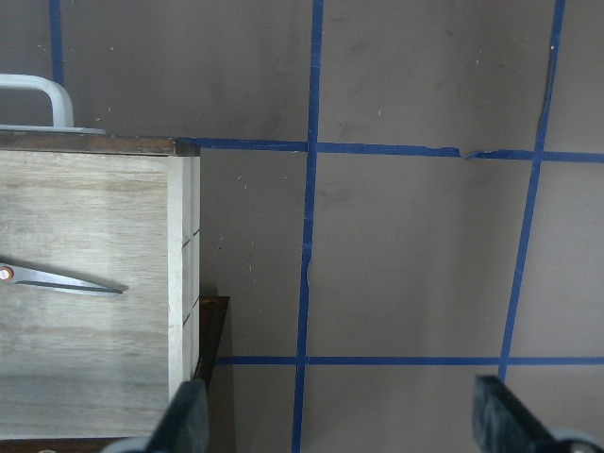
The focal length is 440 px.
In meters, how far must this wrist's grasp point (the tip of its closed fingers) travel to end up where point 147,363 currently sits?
0.225

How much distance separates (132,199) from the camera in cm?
32.0

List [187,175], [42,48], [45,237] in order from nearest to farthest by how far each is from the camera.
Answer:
[187,175] → [45,237] → [42,48]

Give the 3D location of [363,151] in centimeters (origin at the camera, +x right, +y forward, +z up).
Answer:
(6.0, 43.5, 7.6)

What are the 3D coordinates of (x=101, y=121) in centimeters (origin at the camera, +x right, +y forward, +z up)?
(-18.9, 41.1, 10.1)

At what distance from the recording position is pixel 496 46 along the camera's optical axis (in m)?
0.420

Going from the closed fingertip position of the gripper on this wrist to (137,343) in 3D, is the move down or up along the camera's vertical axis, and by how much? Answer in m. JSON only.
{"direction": "down", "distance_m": 0.030}

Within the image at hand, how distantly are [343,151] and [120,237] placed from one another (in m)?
0.223

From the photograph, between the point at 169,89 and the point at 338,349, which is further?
the point at 338,349

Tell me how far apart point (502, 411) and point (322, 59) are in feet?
1.179

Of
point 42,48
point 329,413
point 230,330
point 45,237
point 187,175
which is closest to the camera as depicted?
point 187,175

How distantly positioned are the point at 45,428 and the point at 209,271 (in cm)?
19.0

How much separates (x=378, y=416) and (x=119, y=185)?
38.4cm

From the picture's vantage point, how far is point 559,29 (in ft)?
1.378

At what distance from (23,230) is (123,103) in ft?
0.506

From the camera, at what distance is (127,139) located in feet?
0.843

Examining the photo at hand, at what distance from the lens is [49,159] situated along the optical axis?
0.311m

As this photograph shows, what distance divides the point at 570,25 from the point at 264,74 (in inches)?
11.75

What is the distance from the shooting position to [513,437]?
11.6cm

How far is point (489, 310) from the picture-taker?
1.592 feet

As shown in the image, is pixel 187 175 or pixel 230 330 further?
pixel 230 330

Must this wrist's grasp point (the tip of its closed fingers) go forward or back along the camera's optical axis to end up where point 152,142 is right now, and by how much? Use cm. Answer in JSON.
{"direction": "forward", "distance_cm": 9.5}

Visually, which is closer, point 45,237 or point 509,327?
point 45,237

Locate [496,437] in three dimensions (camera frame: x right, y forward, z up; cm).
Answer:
(5.6, 12.7, -6.1)

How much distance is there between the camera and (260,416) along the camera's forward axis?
49.7cm

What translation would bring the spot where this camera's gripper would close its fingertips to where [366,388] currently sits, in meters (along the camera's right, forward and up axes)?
(0.060, 0.337, -0.124)

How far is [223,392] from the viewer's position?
48.6cm
